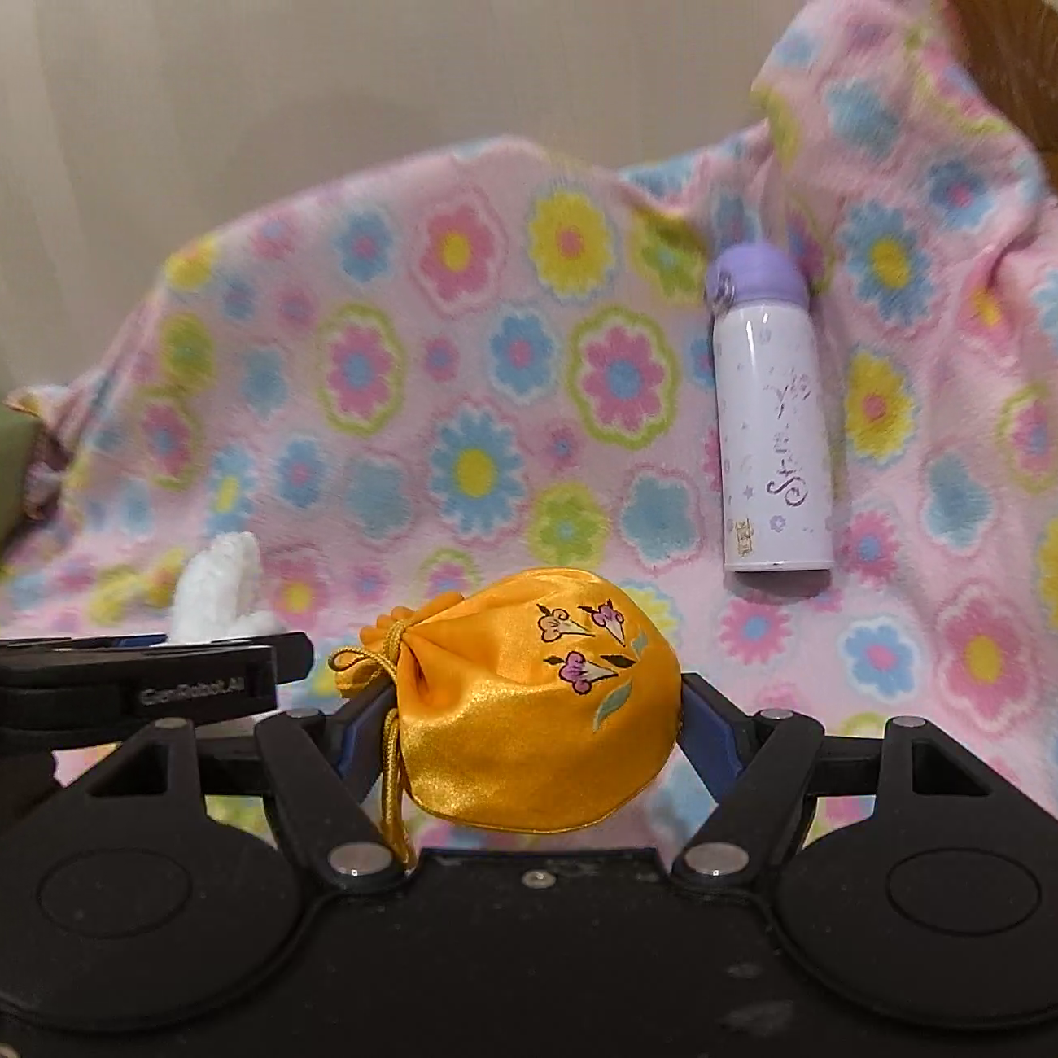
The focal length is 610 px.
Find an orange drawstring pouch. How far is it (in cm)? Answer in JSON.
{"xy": [527, 701], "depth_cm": 11.1}
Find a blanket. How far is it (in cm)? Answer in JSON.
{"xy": [446, 391], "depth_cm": 36.1}
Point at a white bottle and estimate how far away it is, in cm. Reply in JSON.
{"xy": [771, 424], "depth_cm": 30.6}
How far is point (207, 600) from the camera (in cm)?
20.3
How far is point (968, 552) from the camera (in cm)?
24.3
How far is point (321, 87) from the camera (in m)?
0.31
